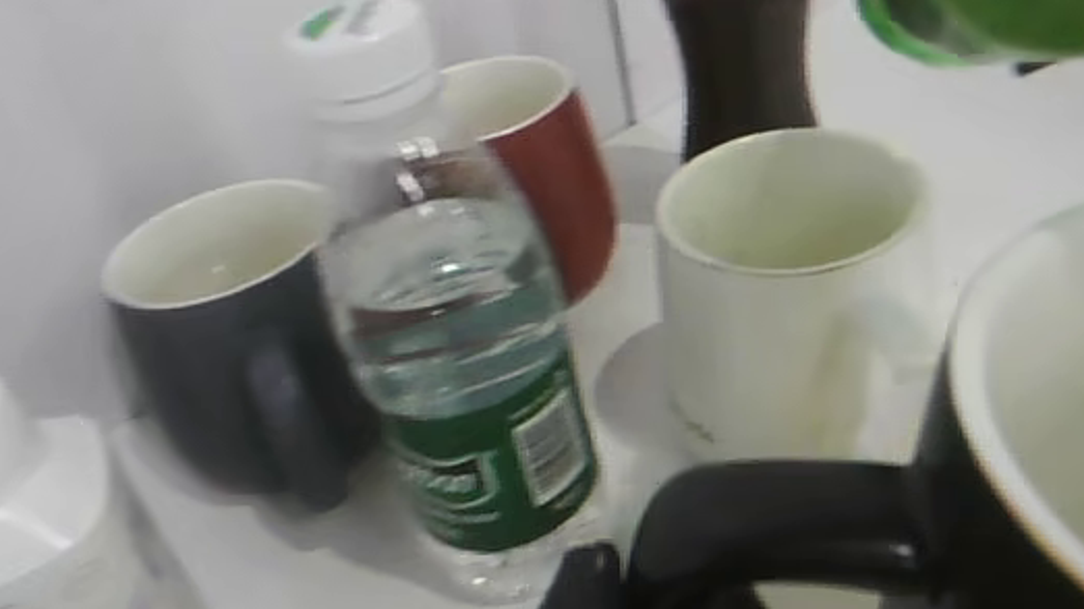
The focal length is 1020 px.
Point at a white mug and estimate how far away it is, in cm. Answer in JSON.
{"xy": [792, 282], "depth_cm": 27.6}
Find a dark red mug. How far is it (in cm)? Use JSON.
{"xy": [544, 148], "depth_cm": 39.7}
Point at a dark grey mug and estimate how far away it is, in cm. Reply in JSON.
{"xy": [233, 334], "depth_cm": 31.9}
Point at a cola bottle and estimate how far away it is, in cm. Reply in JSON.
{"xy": [734, 3], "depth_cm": 38.7}
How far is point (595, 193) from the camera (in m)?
0.42
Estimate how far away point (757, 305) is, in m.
0.28
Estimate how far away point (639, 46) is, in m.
0.55
